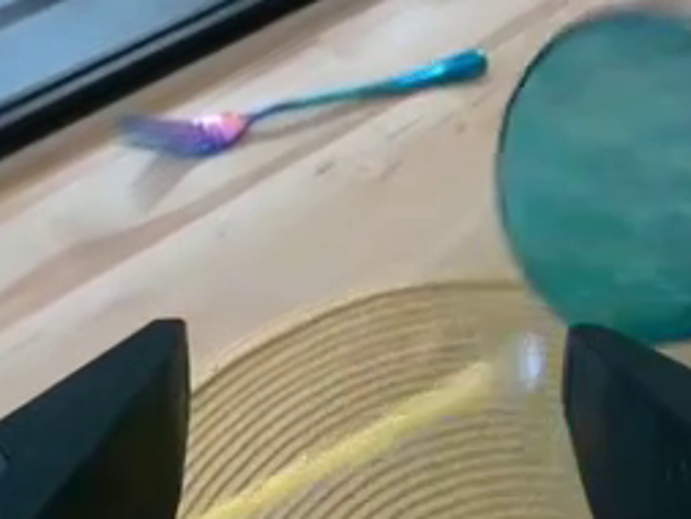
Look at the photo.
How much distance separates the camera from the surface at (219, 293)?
15.8 inches.
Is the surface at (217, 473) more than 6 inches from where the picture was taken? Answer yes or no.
Yes.
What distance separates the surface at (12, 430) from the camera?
2.9 inches.
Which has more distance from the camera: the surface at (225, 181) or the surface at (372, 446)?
The surface at (225, 181).
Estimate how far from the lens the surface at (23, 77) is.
79.7 inches.
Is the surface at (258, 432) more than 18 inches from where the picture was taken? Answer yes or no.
No.
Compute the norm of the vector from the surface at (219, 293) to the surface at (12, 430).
12.9 inches.
